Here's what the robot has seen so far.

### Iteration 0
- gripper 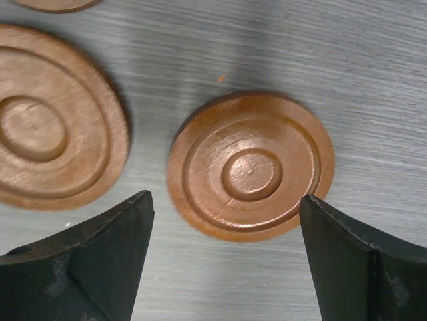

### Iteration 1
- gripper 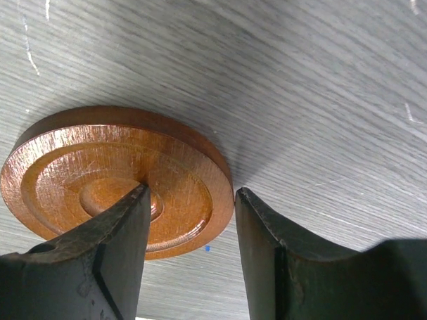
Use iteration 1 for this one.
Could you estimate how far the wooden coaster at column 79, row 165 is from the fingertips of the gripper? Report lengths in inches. 2.1 inches.

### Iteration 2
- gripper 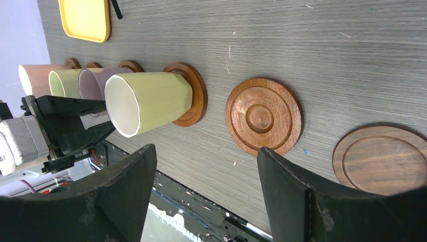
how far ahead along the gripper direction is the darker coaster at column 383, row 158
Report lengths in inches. 1.2 inches.
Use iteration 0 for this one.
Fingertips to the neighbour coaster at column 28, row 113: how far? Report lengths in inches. 4.9 inches.
